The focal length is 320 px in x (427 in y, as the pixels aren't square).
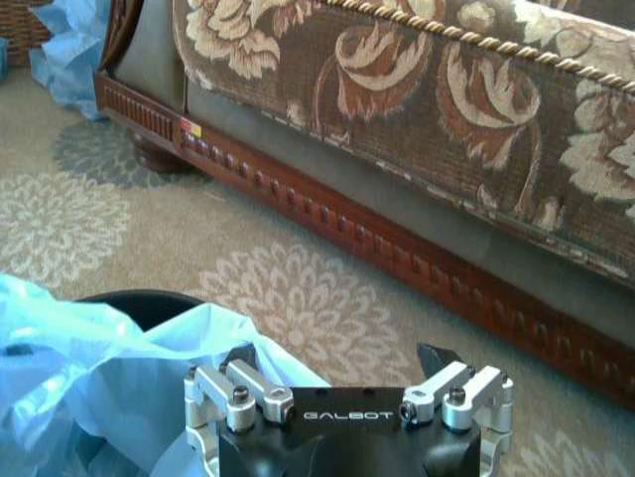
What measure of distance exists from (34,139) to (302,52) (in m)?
0.78

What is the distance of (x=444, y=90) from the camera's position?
0.45 metres

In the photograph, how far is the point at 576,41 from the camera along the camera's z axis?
41.1 cm

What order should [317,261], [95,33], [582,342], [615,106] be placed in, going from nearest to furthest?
[615,106] < [582,342] < [317,261] < [95,33]

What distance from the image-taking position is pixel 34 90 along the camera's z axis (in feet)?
3.25

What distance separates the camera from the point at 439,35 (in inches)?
17.25

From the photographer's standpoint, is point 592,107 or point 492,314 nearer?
point 592,107

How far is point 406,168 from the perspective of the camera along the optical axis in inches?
19.59

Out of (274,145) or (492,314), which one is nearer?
(492,314)

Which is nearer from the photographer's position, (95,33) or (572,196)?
(572,196)

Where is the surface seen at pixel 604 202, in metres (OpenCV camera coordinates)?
(0.366, -0.041, 0.415)

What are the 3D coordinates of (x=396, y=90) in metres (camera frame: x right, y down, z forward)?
(0.110, -0.167, 0.469)

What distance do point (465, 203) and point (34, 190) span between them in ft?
2.88

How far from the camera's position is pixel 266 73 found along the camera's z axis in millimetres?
530

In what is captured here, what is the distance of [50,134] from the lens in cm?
86.1

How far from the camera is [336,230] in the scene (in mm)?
675

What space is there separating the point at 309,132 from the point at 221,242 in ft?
1.03

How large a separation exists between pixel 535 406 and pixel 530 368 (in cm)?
7.9

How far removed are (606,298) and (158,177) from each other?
97.5 centimetres

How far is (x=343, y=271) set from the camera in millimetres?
771

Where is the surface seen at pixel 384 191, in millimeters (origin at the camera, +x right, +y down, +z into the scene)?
(122, -77, 620)

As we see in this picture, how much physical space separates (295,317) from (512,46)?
0.48 metres

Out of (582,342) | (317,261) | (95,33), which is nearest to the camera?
(582,342)
